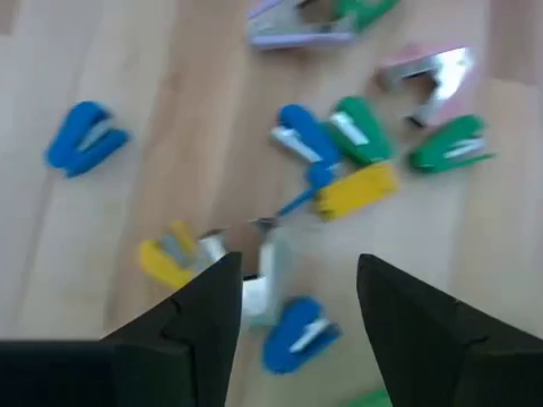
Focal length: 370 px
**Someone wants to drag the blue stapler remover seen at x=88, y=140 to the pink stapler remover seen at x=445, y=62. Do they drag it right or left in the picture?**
Right.

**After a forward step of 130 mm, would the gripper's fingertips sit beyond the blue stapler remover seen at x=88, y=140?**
Yes.

